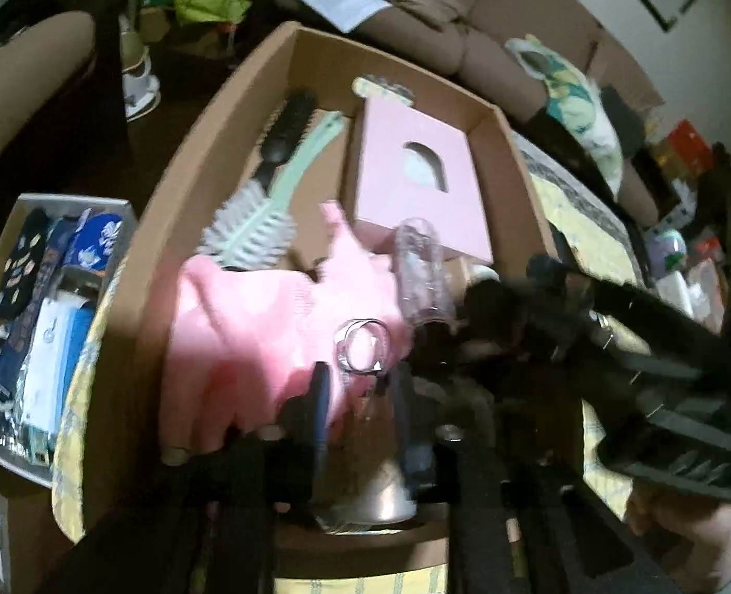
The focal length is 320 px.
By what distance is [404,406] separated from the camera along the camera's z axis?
3.75 inches

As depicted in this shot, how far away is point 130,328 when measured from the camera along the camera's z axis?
0.085 m

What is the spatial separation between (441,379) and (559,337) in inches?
3.16

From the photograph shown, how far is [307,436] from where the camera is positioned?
0.269ft

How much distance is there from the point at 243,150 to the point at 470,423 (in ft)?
0.712

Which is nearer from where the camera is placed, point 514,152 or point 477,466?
point 477,466

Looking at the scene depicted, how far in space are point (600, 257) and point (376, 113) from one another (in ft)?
1.466

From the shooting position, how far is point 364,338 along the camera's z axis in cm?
14.6

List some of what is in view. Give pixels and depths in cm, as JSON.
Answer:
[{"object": "small metal snips", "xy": [362, 353], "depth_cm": 14.3}, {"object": "pink cloth", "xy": [247, 335], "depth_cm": 11.9}]

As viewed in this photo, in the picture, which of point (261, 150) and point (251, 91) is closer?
point (251, 91)

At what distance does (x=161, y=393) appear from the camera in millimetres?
104

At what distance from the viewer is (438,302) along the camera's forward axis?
0.625ft

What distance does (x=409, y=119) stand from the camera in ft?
0.900

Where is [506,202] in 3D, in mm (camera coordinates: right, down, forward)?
(118, -79, 242)

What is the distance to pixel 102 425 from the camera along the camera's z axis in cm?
6.9

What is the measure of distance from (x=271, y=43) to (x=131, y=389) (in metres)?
0.239

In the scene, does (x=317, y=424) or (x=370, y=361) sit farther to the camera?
(x=370, y=361)

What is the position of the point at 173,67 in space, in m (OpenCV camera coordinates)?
(-0.675, -0.809, 0.759)
